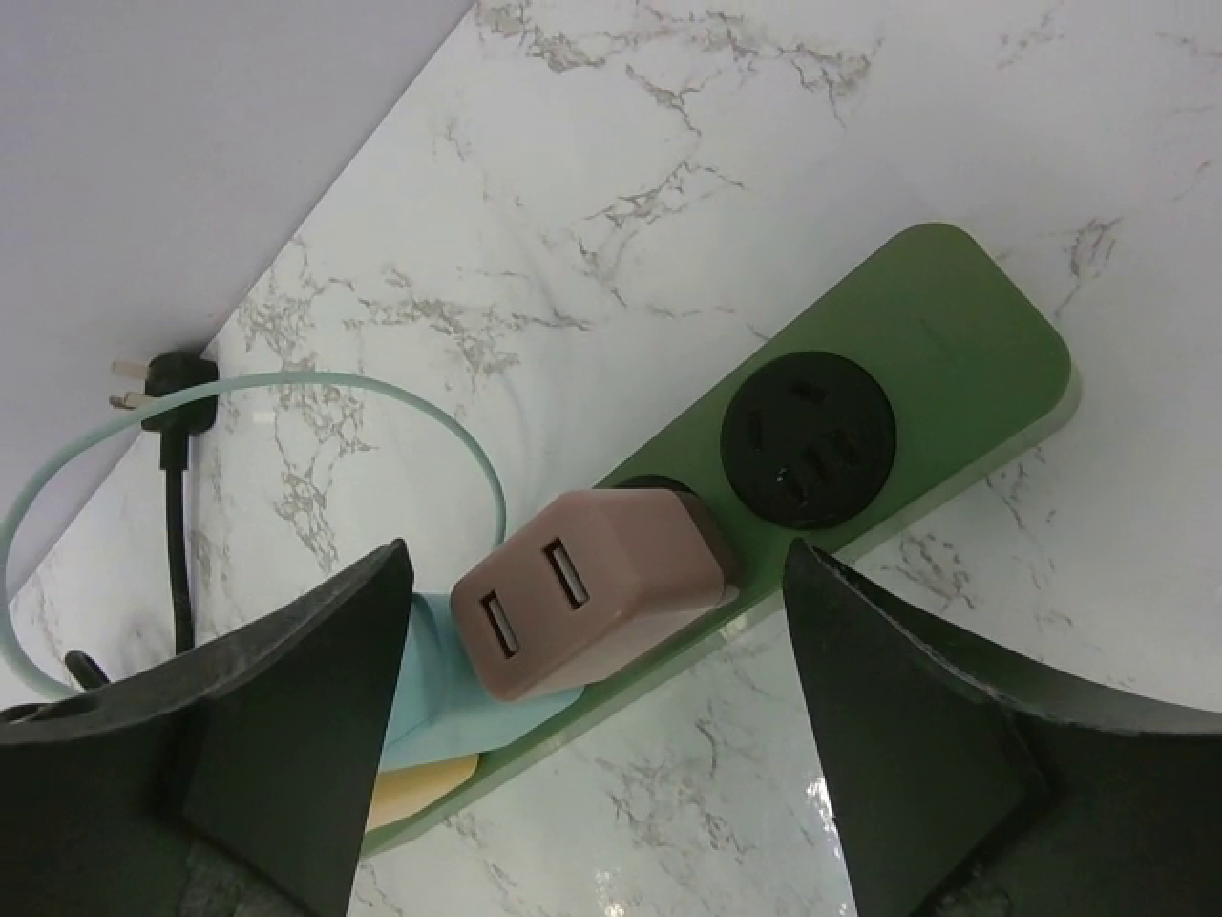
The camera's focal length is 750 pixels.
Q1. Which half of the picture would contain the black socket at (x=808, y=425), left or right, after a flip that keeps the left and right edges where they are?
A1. right

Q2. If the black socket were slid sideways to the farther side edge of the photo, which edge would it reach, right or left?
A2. left

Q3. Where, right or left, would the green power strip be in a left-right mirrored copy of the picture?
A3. left

